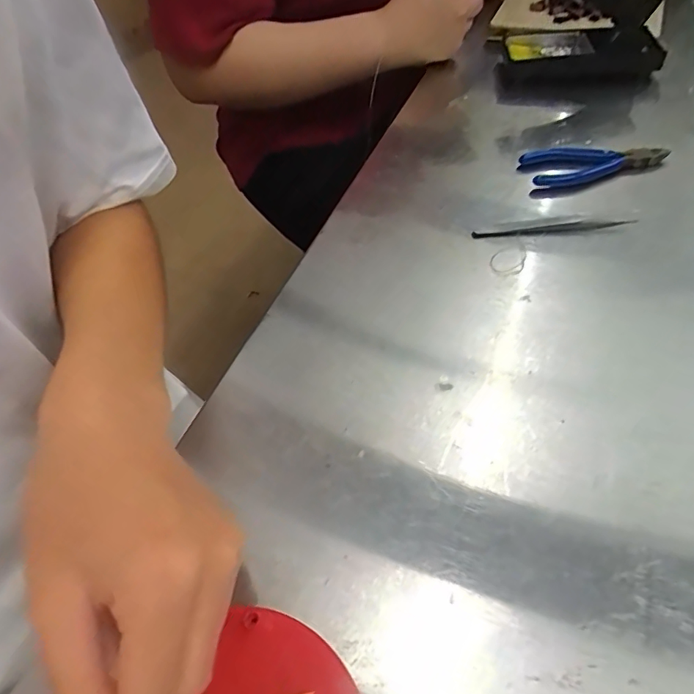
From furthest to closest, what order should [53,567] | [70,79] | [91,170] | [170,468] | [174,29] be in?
[174,29] → [91,170] → [70,79] → [170,468] → [53,567]

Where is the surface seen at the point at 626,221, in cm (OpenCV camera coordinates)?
(22.5, -10.1, 40.7)

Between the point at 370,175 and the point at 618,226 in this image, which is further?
the point at 370,175

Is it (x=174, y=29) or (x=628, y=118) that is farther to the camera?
(x=174, y=29)

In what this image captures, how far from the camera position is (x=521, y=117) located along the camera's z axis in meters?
0.541

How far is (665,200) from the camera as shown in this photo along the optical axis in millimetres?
435

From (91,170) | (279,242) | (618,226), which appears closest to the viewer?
(91,170)

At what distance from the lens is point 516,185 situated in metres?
0.456

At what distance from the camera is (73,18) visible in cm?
25.3

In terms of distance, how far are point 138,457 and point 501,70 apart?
1.936ft

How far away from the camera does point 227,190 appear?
1.276 meters

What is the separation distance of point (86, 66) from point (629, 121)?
486mm

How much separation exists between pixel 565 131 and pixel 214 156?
0.933 m

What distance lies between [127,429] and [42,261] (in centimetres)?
13.9

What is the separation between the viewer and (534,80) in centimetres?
56.2

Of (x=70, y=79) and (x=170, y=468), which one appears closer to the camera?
(x=170, y=468)

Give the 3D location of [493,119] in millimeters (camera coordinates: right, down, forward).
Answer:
(165, -257, 571)

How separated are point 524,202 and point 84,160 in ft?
1.146

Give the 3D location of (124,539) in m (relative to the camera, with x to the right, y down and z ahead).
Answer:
(-0.076, 0.065, 0.172)

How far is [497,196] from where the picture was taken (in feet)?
1.504

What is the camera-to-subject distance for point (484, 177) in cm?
47.5

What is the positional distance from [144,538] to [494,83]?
2.046 ft

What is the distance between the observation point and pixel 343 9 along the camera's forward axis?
60.4cm
